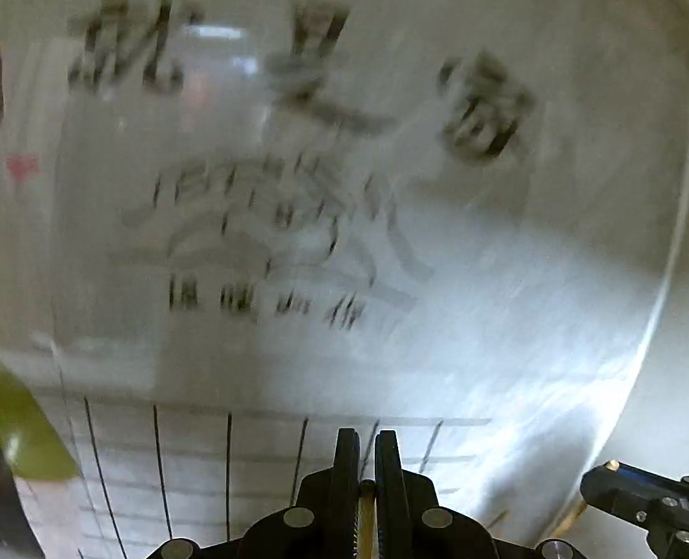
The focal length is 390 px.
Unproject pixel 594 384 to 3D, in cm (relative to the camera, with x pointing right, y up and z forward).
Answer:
(19.1, -7.4, 24.7)

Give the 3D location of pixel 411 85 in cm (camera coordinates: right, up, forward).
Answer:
(3.0, 9.2, 16.5)

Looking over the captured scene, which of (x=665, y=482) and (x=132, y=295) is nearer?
(x=665, y=482)

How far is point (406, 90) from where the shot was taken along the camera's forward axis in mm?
165

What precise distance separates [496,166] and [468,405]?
0.461ft

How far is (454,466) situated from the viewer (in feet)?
0.77

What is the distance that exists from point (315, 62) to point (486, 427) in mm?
233

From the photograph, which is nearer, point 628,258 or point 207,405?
point 207,405

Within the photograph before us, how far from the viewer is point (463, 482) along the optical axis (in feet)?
0.79

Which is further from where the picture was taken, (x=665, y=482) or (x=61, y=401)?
(x=61, y=401)

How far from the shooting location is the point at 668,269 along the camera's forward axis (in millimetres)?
235

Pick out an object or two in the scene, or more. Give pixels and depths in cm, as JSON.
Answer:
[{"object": "glossy printed poster", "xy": [300, 195], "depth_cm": 16.9}]

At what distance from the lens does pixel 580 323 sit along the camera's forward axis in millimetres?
226

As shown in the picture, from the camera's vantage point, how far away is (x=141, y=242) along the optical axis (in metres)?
0.16

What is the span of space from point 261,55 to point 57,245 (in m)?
0.12

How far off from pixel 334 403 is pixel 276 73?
16.5cm

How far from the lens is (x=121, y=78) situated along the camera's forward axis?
0.14m

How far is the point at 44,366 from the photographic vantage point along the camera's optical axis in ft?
0.52
